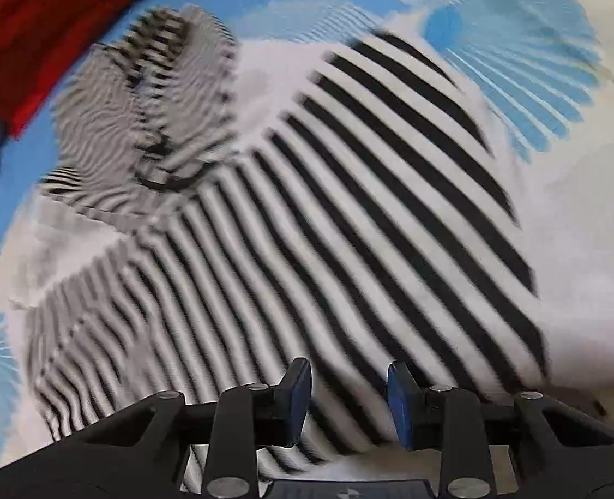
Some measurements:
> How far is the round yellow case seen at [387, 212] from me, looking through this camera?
no round yellow case in view
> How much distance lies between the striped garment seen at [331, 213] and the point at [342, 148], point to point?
1.6 inches
